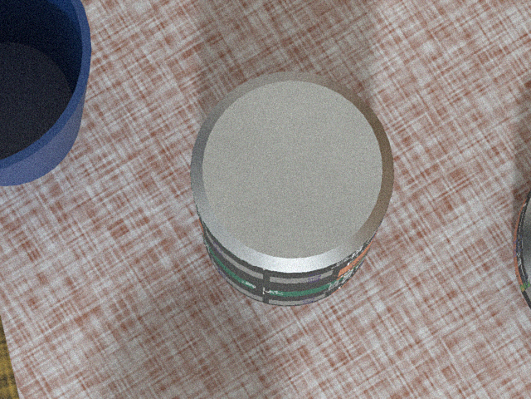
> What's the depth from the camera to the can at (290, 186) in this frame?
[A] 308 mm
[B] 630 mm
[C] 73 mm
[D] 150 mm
B
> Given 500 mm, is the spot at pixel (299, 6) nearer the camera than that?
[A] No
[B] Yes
A
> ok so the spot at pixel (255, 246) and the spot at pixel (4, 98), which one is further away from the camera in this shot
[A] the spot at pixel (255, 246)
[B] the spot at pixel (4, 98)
B
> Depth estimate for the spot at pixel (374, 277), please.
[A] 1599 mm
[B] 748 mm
B
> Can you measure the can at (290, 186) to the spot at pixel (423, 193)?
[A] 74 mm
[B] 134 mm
B
